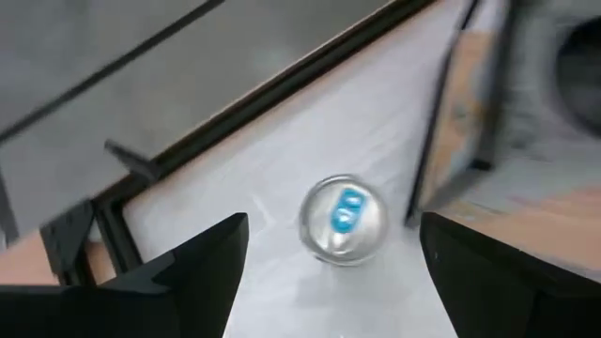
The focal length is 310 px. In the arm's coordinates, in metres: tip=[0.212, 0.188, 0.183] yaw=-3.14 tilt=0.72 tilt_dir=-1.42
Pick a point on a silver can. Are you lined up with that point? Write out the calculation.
Silver can: pixel (343, 209)
Going straight down, the gripper lands at: (336, 248)
Error right in the picture: about 0.005 m
Error up in the picture: about 0.021 m
Picture right, in the arm's axes = (cos(yaw), sin(yaw)) = (cos(-3.14), sin(-3.14)) = (-1.000, -0.002)
Picture up, in the arm's axes = (-sin(yaw), cos(yaw)) = (0.002, -1.000)
Move = error right * picture right + error up * picture up = 0.005 * (-1.000, -0.002) + 0.021 * (0.002, -1.000) = (-0.005, -0.021) m
Target = tip + move = (0.212, 0.188) + (-0.005, -0.021) = (0.207, 0.167) m
Distance to move = sqrt((-0.005)^2 + (-0.021)^2) = 0.022 m
Lined up (within 0.02 m)? 0.022 >= 0.02, so no
